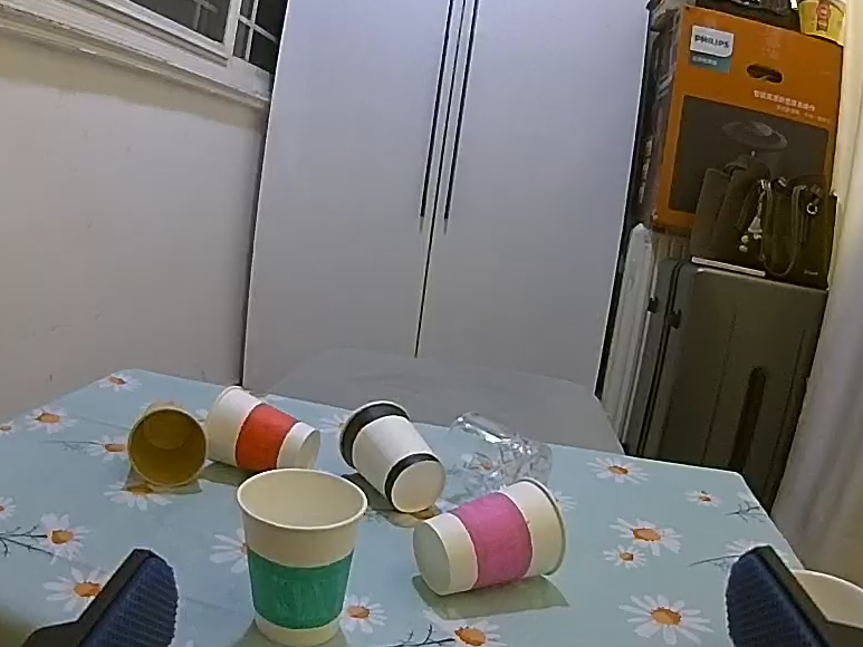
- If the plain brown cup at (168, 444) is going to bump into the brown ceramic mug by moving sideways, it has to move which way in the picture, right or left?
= right
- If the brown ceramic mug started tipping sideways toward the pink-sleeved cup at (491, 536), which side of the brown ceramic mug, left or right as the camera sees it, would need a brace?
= left
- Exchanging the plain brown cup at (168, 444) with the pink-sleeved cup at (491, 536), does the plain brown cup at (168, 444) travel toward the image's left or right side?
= right
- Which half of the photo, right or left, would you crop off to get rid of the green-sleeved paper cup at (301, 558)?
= left
